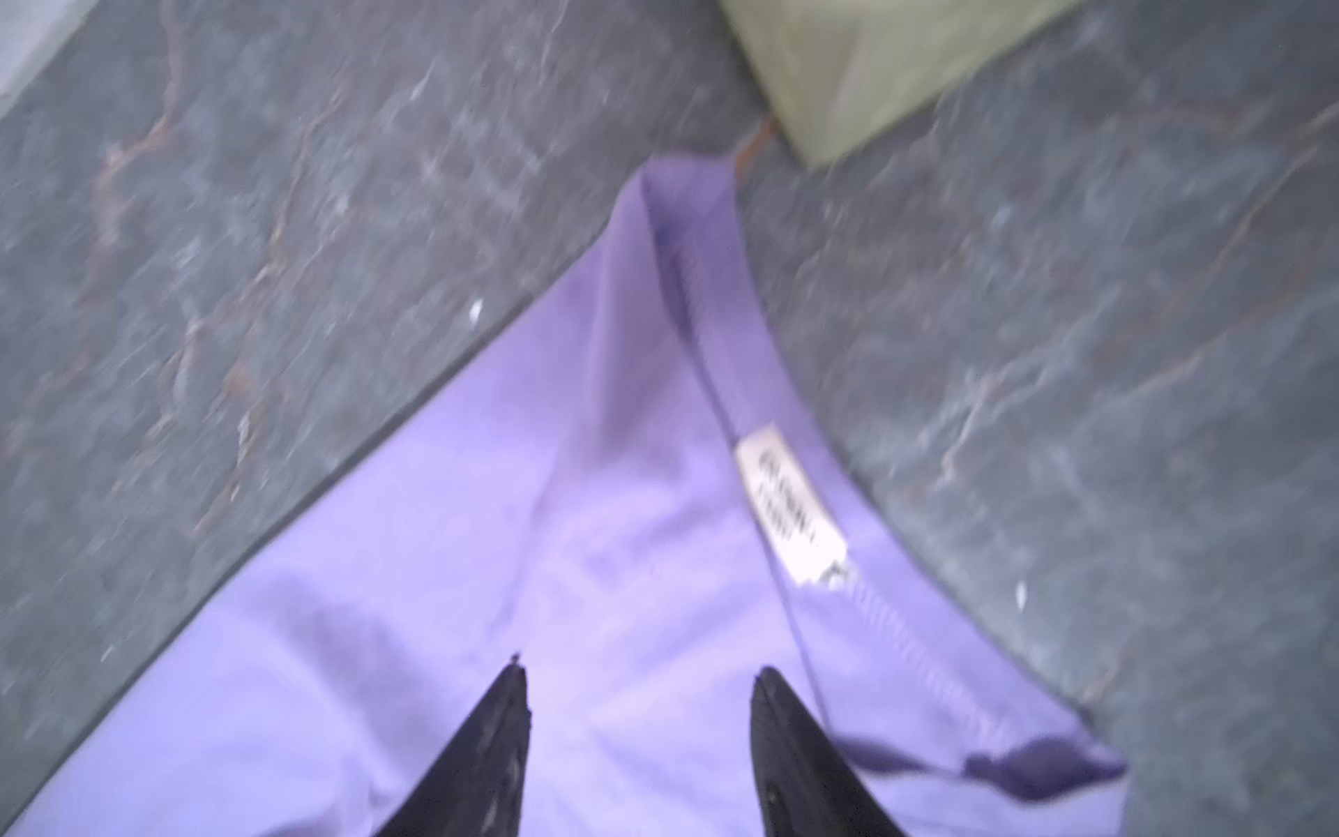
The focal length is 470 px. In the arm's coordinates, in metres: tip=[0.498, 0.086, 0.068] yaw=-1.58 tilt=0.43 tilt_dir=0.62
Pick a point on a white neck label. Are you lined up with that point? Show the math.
White neck label: at (797, 524)
Spot straight below the gripper: (681, 567)
Offset right in the image ≈ 0.034 m
Offset up in the image ≈ 0.016 m
Image right, in the arm's axes = (cos(yaw), sin(yaw)) = (cos(-1.58), sin(-1.58)) = (-0.009, -1.000)
Image up, in the arm's axes = (-sin(yaw), cos(yaw)) = (1.000, -0.009)
Move = offset right × image right + offset up × image up = 0.034 × (-0.009, -1.000) + 0.016 × (1.000, -0.009) = (0.016, -0.034) m
New position = tip + move = (0.498, 0.086) + (0.016, -0.034) = (0.514, 0.052) m
Length of the move = √(0.016² + (-0.034)²) = 0.038 m
Lined up (within 0.02 m)? 0.038 ≥ 0.02, so no
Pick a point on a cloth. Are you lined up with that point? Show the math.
Cloth: at (541, 524)
Spot straight below the gripper: (681, 567)
Offset right in the image ≈ -0.047 m
Offset up in the image ≈ 0.010 m
Image right, in the arm's axes = (cos(yaw), sin(yaw)) = (cos(-1.58), sin(-1.58)) = (-0.009, -1.000)
Image up, in the arm's axes = (-sin(yaw), cos(yaw)) = (1.000, -0.009)
Move = offset right × image right + offset up × image up = -0.047 × (-0.009, -1.000) + 0.010 × (1.000, -0.009) = (0.010, 0.047) m
New position = tip + move = (0.498, 0.086) + (0.010, 0.047) = (0.508, 0.133) m
Length of the move = √(0.010² + 0.047²) = 0.048 m
Lined up (within 0.02 m)? 0.048 ≥ 0.02, so no
